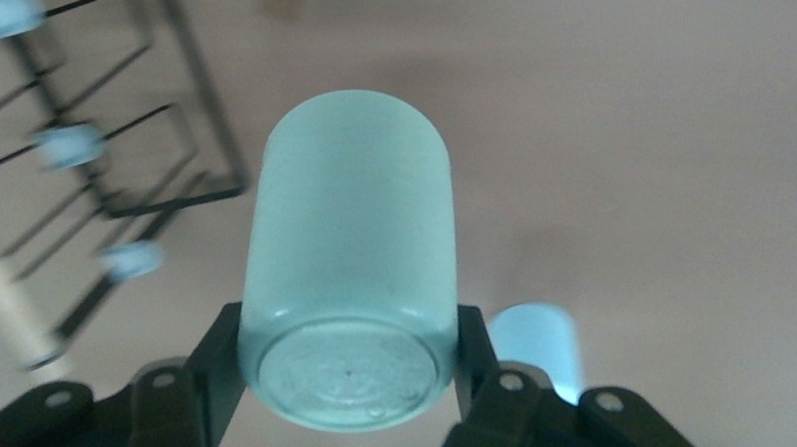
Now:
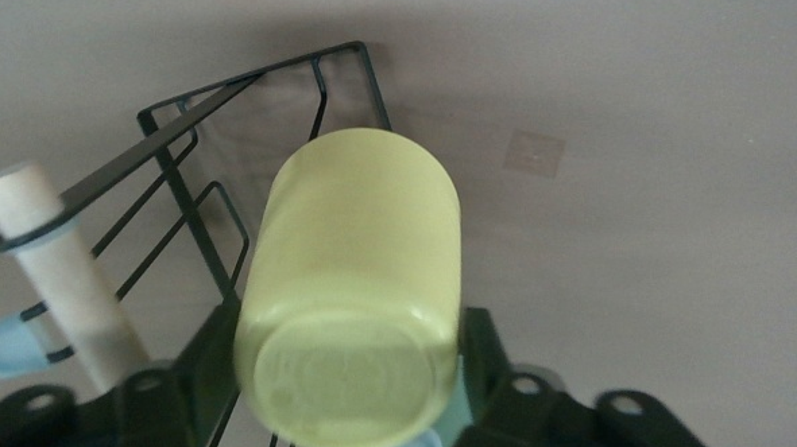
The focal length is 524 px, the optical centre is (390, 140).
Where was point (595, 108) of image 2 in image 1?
out of view
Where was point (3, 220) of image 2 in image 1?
out of view
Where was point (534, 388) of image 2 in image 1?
on the gripper
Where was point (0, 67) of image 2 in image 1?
out of view
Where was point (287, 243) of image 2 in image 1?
moved
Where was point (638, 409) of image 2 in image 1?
on the gripper
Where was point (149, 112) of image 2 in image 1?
out of view
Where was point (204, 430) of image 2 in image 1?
on the gripper
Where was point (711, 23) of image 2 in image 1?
out of view
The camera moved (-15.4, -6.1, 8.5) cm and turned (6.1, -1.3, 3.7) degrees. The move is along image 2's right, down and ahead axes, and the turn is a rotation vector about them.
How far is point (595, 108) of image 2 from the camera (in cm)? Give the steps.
Same point in image 1: out of view, so can't triangulate
Depth ≈ 28.0 cm
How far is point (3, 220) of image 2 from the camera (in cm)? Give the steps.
Same point in image 1: out of view, so can't triangulate
Depth ≈ 11.7 cm
